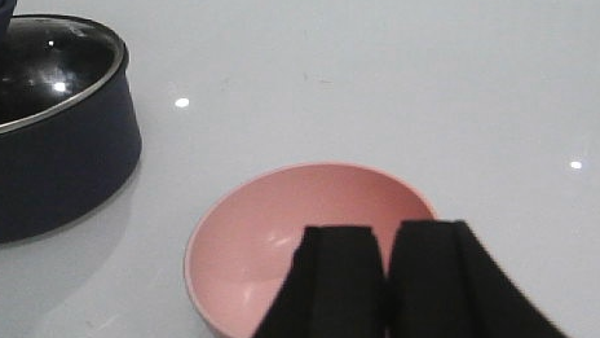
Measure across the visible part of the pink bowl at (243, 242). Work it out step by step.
Actual span ≈ 13.4 cm
Opposite edges: (189, 293), (397, 179)
Span in the image = √((397 − 189)² + (293 − 179)²) = 237 px
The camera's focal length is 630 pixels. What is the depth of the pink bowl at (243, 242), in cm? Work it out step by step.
Distance = focal length × actual span / span in the image = 630 × 13.4 / 237 = 35.6 cm
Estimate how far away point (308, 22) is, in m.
0.698
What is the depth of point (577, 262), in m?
0.398
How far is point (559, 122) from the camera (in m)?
0.528
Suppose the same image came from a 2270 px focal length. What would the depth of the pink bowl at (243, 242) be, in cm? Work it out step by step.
Distance = focal length × actual span / span in the image = 2270 × 13.4 / 237 = 128.3 cm
